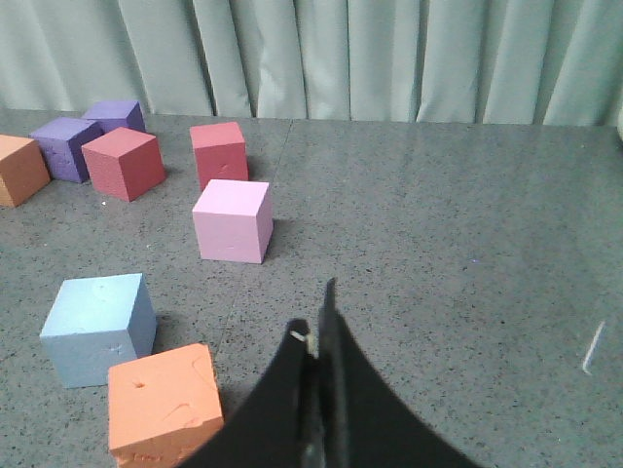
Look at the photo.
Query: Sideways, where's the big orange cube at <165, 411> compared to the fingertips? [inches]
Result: Just about 3.5 in left.
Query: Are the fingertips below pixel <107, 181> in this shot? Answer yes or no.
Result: Yes.
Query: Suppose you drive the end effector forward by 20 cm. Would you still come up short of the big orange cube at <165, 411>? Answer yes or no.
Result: no
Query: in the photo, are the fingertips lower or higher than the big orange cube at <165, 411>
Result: In the photo, the fingertips appear higher than the big orange cube at <165, 411>.
